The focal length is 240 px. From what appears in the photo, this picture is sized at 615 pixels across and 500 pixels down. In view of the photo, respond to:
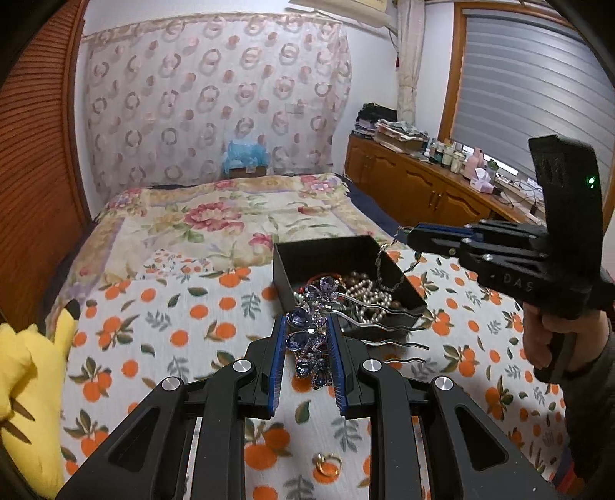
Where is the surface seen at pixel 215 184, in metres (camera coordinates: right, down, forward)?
(-0.521, -0.442, 1.225)

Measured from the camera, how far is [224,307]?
25.5 cm

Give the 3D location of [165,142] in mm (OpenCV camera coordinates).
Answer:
(-1132, -951, 1469)

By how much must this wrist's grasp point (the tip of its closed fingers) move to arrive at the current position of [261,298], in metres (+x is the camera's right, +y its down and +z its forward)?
(-0.054, 0.008, 0.142)

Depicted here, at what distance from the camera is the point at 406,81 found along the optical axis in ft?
4.93

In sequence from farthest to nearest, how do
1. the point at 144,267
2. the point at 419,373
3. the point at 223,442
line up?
the point at 144,267
the point at 419,373
the point at 223,442

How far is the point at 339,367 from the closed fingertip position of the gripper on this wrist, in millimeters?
52

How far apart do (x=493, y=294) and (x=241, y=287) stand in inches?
16.35

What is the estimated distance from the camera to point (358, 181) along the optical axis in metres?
2.10

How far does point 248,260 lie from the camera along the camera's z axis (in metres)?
0.74

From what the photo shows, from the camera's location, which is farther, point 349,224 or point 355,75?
point 355,75

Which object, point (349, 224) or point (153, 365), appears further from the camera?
point (349, 224)

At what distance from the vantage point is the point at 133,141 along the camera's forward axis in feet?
4.35

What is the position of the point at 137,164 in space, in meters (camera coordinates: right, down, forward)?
(-1.401, -0.804, 1.450)

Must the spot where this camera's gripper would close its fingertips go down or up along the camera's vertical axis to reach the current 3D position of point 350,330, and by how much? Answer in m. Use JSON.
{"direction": "down", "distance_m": 0.022}

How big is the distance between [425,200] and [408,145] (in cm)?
47.3

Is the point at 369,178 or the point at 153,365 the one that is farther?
the point at 369,178

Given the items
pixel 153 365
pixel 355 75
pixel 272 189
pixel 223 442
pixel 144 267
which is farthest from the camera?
pixel 355 75

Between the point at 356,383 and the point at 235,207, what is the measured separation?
1095 millimetres

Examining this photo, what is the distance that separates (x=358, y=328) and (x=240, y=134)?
1985mm

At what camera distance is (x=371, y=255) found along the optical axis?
0.978ft

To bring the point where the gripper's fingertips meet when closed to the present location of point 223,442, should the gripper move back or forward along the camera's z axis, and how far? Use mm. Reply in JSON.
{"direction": "back", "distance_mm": 87}

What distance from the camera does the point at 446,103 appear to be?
53.61 inches

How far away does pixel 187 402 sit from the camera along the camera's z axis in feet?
0.20

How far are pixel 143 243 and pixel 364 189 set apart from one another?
1.83m

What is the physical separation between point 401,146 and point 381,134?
0.25m

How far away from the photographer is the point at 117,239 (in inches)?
27.80
